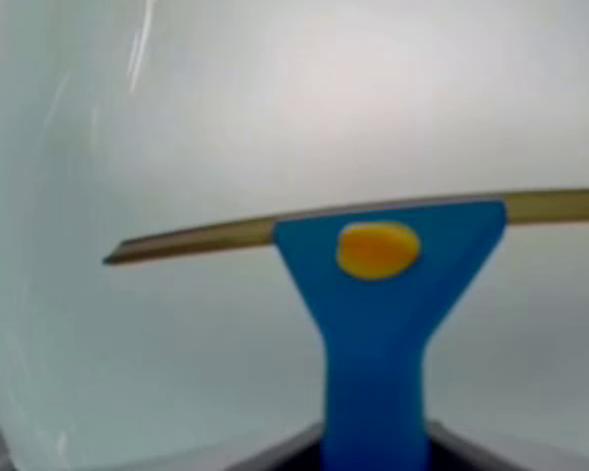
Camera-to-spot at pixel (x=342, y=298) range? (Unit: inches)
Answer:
~3.7 inches
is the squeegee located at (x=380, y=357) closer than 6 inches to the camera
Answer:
Yes
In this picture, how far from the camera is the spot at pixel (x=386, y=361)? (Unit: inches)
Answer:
~3.0 inches
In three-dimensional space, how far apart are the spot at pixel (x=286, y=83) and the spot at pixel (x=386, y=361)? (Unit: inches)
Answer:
~5.2 inches
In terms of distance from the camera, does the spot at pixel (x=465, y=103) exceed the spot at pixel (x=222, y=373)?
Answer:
No
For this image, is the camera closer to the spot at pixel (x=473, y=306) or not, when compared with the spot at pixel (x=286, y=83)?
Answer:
Yes
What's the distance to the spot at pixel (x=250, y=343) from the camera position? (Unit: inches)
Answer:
~6.3 inches
